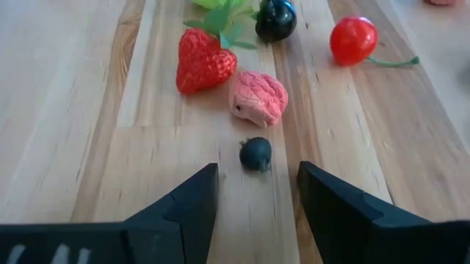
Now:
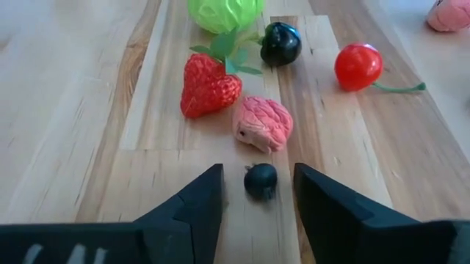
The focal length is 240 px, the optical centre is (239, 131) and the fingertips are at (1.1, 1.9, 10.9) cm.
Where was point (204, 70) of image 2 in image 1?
[199, 45]
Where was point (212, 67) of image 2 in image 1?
[207, 41]
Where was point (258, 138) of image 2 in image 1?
[253, 113]
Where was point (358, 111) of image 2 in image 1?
[352, 85]
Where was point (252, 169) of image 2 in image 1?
[247, 144]
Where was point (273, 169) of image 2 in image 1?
[268, 143]
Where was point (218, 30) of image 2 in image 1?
[211, 4]
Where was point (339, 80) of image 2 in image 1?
[334, 54]
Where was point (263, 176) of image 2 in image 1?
[258, 151]
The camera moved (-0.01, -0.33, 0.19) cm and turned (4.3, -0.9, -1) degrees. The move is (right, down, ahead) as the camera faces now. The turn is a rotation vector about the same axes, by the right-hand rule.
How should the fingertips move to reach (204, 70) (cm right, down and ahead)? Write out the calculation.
Same point in image 1: (199, 45)
Lens distortion: small
Corrected for the turn = (199, 45) rotated by (-4.3, 0.9, 1) degrees = (205, 64)
Disparity in y = 64 - 70 = -6 px, too small to triangulate
Estimated depth: about 11.3 cm
Right of the camera = (x - centre x) * depth / focal length = (204 - 239) * 11.3 / 240 = -1.6 cm
Down from the camera = (y - centre y) * depth / focal length = (70 - 131) * 11.3 / 240 = -2.9 cm
Offset = (right, down, depth) - fingertips = (-1.6, -2.9, 11.3) - (1.1, 1.9, 10.9) = (-2.7, -4.8, 0.4) cm
Between the fingers? no
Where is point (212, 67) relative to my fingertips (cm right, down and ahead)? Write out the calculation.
Same point in image 1: (207, 41)
Lens distortion: small
Corrected for the turn = (207, 41) rotated by (-4.3, 0.9, 1) degrees = (213, 61)
Disparity in y = 61 - 67 = -6 px, too small to triangulate
Estimated depth: about 11.3 cm
Right of the camera = (x - centre x) * depth / focal length = (212 - 239) * 11.3 / 240 = -1.3 cm
Down from the camera = (y - centre y) * depth / focal length = (67 - 131) * 11.3 / 240 = -3.0 cm
Offset = (right, down, depth) - fingertips = (-1.3, -3.0, 11.3) - (1.1, 1.9, 10.9) = (-2.4, -4.9, 0.4) cm
Between the fingers? no
